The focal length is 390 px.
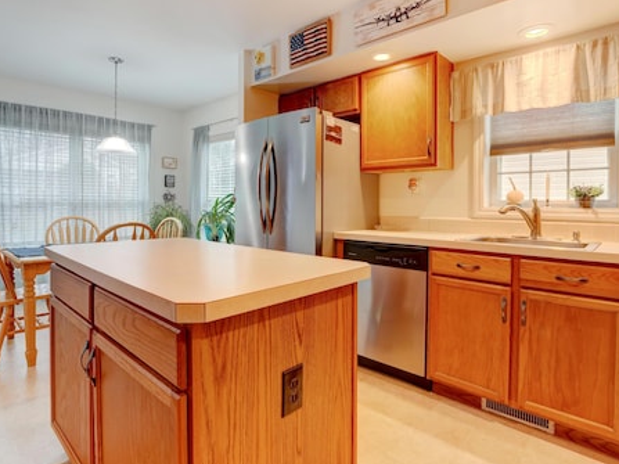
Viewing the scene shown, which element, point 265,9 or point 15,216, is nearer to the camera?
point 265,9

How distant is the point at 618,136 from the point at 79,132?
197 inches

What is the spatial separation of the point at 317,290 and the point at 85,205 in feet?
14.7

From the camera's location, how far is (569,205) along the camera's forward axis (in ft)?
7.83

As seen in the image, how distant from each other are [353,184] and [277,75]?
105cm

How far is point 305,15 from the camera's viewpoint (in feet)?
8.78

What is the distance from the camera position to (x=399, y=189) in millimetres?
3066

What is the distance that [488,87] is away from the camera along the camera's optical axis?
2499 millimetres

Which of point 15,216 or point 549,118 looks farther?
point 15,216

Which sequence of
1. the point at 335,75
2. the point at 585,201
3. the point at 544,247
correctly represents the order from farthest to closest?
the point at 335,75, the point at 585,201, the point at 544,247

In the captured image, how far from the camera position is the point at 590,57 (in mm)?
2144

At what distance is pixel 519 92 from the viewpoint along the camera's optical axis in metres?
2.39

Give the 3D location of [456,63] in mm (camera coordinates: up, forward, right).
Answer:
(1164, 2668, 1006)

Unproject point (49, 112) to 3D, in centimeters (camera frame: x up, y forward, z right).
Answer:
(133, 427, -289)

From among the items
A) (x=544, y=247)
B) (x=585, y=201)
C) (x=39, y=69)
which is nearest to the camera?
(x=544, y=247)

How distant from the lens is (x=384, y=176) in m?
3.16

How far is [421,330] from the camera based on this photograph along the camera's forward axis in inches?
91.5

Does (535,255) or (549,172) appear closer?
(535,255)

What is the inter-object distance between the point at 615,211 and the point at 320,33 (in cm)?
210

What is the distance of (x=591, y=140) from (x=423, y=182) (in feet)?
3.39

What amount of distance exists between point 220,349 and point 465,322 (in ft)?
5.43

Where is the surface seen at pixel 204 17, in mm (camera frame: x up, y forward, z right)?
(1515, 2700, -743)

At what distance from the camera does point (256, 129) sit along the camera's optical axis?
295cm
